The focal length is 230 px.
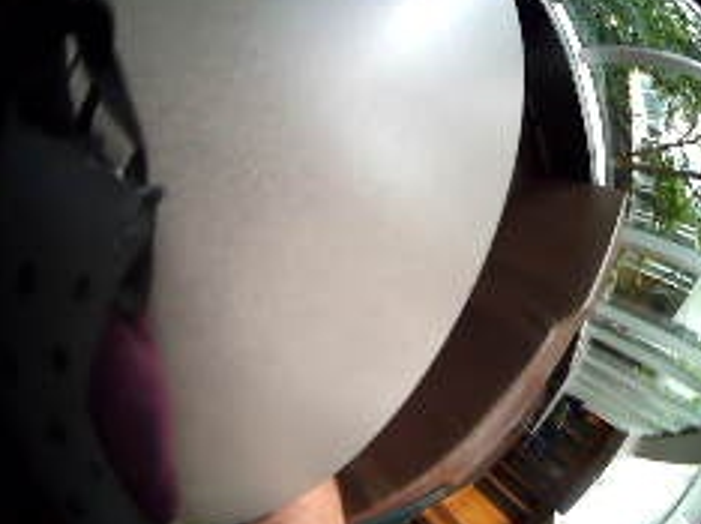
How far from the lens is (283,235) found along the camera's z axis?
76mm

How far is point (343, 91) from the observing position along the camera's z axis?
6.9 cm

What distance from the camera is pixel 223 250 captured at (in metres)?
0.069

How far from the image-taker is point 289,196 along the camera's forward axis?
73 millimetres

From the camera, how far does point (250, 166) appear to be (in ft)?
0.214

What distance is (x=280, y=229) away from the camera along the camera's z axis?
7.5 centimetres

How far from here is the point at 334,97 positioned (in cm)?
6.9

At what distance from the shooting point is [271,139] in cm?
6.5

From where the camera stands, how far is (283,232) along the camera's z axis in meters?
0.076
